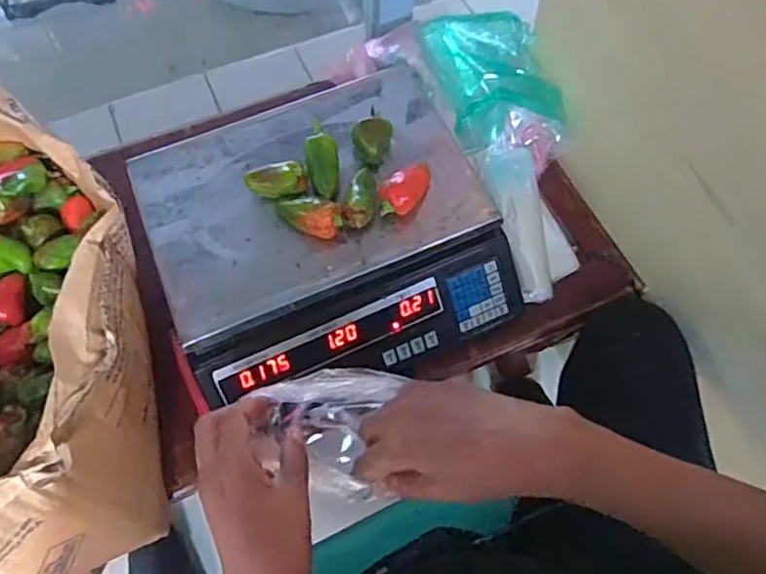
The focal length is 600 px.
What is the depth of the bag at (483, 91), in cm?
73.6
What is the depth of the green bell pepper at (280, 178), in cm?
61.5
